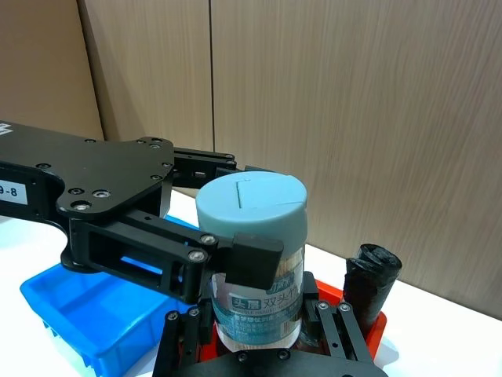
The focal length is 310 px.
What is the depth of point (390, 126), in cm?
45.8
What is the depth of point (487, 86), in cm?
37.6
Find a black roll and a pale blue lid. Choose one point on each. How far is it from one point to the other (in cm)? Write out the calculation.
Black roll: pixel (372, 274), depth ≈ 32.8 cm
Pale blue lid: pixel (262, 203), depth ≈ 11.6 cm
Difference in the image plane ≈ 15.2 cm
Depth difference = 32.8 - 11.6 = 21.2 cm
Total distance = √(difference in the image plane² + depth difference²) = √(15.2² + 21.2²) = 26.1 cm
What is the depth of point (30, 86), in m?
0.71
